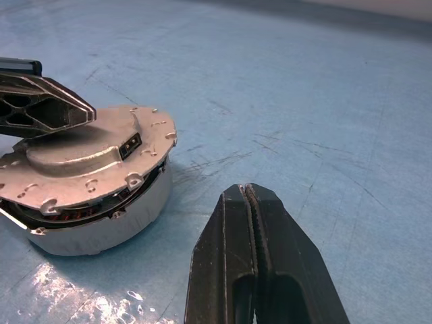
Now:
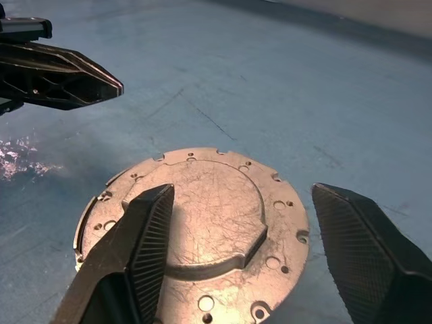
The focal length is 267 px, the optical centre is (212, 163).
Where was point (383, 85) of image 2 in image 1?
[274, 44]
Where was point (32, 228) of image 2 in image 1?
out of view
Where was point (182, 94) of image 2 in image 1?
[94, 76]
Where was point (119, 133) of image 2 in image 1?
hidden
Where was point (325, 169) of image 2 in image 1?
[218, 116]
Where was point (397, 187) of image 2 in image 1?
[273, 120]
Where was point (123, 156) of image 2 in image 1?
hidden
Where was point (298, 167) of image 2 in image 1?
[194, 118]
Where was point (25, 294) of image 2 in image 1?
out of view
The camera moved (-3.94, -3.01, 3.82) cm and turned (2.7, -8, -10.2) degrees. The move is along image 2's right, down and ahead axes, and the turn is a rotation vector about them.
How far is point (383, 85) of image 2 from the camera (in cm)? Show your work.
In image 1: (274, 44)
Lens distortion: small
Without the rotation = (274, 44) rotated by (-2.7, 8, 10.2) degrees = (333, 70)
Shift in x = 333 - 383 = -50 px
Pixels from centre = 333 - 212 = 121 px
Depth = (focal length * move right - pixels from centre * move ahead) / shift = (267 * (-3.94) - 121 * 3.82) / (-50) = (-1051.98 - 462.22) / (-50) = -1514.2 / (-50) = 30.3 cm
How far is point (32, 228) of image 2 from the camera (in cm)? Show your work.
In image 1: out of view, so can't triangulate
Depth: about 15.2 cm
